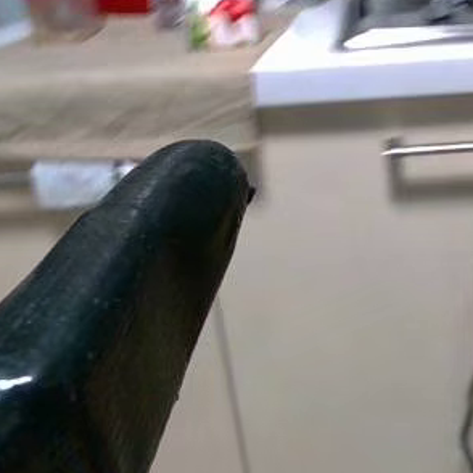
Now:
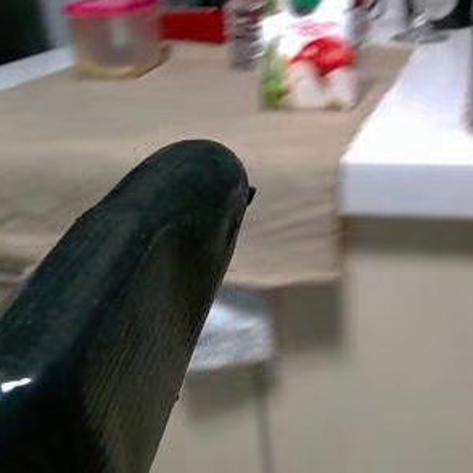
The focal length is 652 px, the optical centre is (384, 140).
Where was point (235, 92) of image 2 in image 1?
[167, 43]
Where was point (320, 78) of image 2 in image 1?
[232, 24]
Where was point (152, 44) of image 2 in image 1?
[90, 16]
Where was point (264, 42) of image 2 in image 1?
[186, 5]
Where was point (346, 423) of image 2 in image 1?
[270, 261]
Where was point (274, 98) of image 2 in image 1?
[198, 41]
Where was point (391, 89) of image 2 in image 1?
[283, 32]
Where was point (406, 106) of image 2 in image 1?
[294, 41]
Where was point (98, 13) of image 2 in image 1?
out of view
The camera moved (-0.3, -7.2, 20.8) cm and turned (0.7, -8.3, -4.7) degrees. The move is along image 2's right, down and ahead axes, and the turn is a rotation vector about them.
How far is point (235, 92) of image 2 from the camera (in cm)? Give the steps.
In image 1: (167, 43)
Lens distortion: small
Corrected for the turn = (167, 43) rotated by (-0.7, 8.3, 4.7) degrees = (276, 41)
Parallax in y = 41 - 92 = -51 px
Pixels from centre = 41 - 140 = -99 px
Depth = (focal length · move down - pixels from centre · move ahead) / parallax = (652 · (-7.2) - (-99) · 20.8) / (-51) = (-4694.4 - (-2059.2)) / (-51) = -2635.2 / (-51) = 51.7 cm
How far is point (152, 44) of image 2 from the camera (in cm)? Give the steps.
In image 1: (90, 16)
Lens distortion: small
Corrected for the turn = (90, 16) rotated by (-0.7, 8.3, 4.7) degrees = (208, 12)
Parallax in x = 208 - 152 = 56 px
Pixels from centre = 208 - 384 = -176 px
Depth = (focal length · move right - pixels from centre · move ahead) / parallax = (652 · (-0.3) - (-176) · 20.8) / 56 = (-195.6 - (-3660.8)) / 56 = 3465.2 / 56 = 61.9 cm
